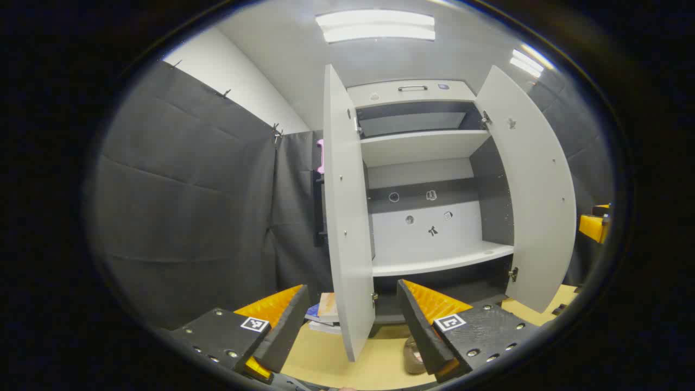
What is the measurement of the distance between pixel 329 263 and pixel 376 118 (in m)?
0.98

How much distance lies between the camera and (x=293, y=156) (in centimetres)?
125.6

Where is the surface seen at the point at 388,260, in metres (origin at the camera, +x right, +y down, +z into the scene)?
(0.175, 0.310, 0.705)

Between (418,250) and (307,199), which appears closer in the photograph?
(418,250)

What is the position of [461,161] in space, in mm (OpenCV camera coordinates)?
(547, -206, 699)

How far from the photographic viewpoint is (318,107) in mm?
2753

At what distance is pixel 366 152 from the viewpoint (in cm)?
65.7

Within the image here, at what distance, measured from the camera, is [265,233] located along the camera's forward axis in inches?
40.03

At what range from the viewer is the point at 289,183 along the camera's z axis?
1.19 m

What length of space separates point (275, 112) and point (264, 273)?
2.30 meters

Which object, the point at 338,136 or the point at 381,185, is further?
the point at 381,185

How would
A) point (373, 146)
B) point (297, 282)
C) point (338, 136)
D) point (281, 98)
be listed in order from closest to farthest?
point (338, 136) → point (373, 146) → point (297, 282) → point (281, 98)

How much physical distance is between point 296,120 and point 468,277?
3129 mm

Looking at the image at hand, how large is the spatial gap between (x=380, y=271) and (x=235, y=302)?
0.80 meters

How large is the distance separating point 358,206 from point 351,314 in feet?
0.89

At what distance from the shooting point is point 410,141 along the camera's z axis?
1.867 feet

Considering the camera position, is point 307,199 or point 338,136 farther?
point 307,199

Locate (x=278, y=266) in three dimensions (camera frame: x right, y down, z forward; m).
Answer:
(-0.480, 0.531, 1.029)

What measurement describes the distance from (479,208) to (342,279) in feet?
2.40

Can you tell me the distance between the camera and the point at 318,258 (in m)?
1.05

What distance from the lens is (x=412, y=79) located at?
56.4 cm

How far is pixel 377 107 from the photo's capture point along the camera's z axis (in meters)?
0.62

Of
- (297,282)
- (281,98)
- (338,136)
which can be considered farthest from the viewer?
(281,98)
